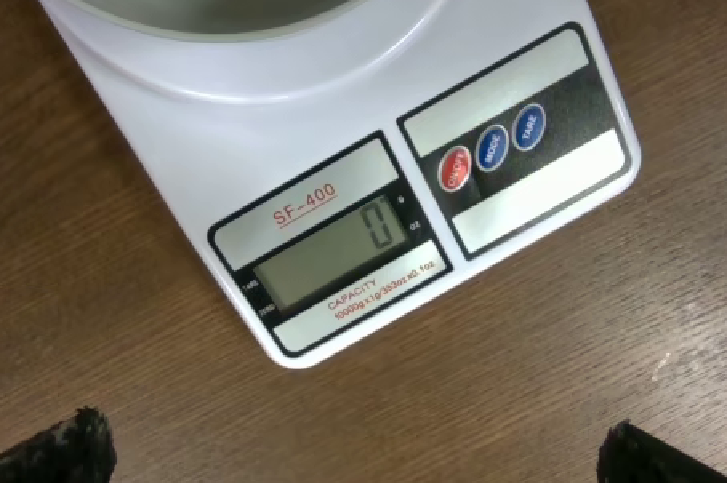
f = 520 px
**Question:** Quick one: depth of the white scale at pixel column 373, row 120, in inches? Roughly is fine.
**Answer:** 7in

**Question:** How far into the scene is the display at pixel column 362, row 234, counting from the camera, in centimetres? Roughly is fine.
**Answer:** 18cm

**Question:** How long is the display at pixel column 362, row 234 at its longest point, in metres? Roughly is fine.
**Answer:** 0.05m

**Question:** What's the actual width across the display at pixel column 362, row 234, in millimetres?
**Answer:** 17mm

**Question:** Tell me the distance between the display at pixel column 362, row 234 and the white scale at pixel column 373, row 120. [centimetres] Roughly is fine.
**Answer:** 4cm

